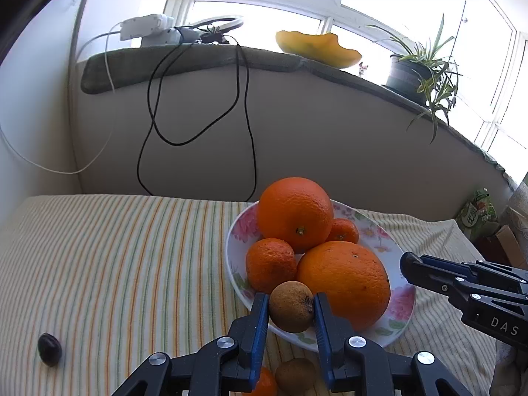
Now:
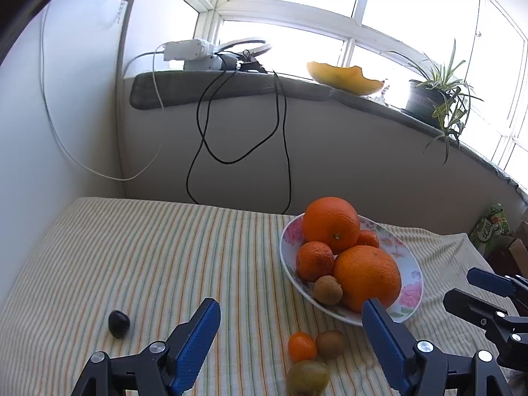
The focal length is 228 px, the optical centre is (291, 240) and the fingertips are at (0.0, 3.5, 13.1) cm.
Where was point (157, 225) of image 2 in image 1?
[94, 224]
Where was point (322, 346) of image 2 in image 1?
[285, 380]
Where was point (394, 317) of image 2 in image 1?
[382, 334]
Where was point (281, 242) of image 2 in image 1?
[228, 240]
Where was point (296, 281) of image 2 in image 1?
[245, 294]
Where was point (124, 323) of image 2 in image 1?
[52, 349]
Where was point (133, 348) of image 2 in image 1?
[66, 379]
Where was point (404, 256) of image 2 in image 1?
[389, 250]
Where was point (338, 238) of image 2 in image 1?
[302, 233]
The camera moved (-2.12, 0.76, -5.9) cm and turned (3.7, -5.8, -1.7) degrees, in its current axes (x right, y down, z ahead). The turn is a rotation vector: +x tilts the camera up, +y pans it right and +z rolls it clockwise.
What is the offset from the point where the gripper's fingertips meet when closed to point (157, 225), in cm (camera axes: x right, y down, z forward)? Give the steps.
In image 1: (94, 224)
Lens distortion: too large to triangulate
Estimated depth ≈ 25.8 cm
Right of the camera ≈ -17.3 cm
Down from the camera ≈ -1.9 cm
Offset = (right, down, depth) − fingertips = (-17.3, -1.9, 25.8) − (0.0, 3.5, 13.1) = (-17.3, -5.4, 12.7) cm
Between the fingers? no
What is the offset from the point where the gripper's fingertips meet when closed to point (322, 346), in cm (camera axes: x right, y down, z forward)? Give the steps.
In image 1: (285, 380)
Lens distortion: too large to triangulate
Estimated depth ≈ 17.4 cm
Right of the camera ≈ 2.6 cm
Down from the camera ≈ 8.9 cm
Offset = (right, down, depth) − fingertips = (2.6, 8.9, 17.4) − (0.0, 3.5, 13.1) = (2.6, 5.4, 4.3) cm
Between the fingers? no
